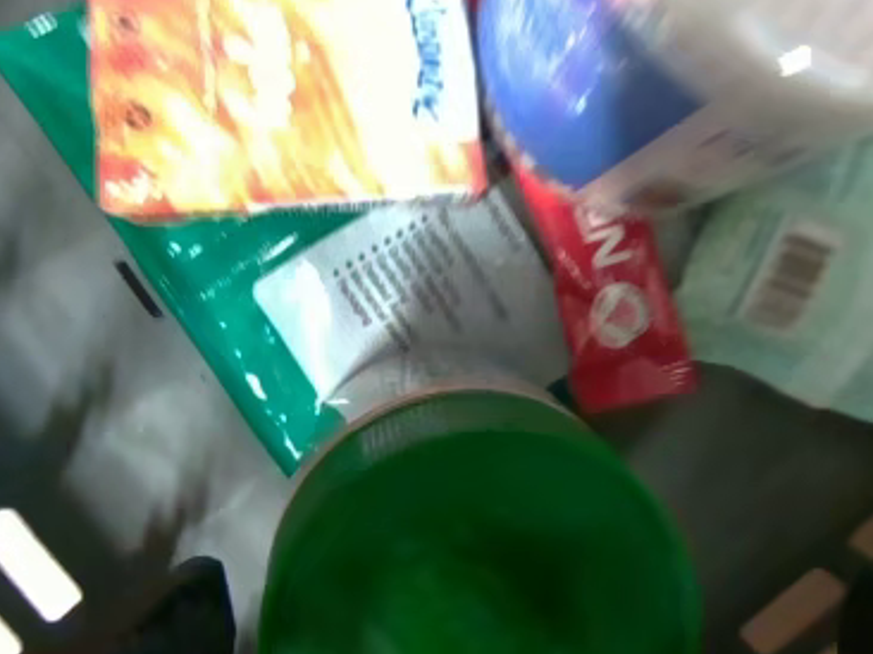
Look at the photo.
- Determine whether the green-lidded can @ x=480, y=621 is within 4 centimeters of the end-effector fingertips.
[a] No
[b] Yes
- [b] Yes
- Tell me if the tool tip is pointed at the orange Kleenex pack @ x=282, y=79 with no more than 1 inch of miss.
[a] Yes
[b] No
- [b] No
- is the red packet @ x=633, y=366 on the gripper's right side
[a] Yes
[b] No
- [a] Yes
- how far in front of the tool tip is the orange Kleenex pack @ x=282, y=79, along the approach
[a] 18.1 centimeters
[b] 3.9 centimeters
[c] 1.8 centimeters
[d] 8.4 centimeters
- [d] 8.4 centimeters
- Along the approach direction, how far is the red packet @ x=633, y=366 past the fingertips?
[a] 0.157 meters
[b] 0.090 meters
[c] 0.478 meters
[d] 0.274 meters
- [b] 0.090 meters
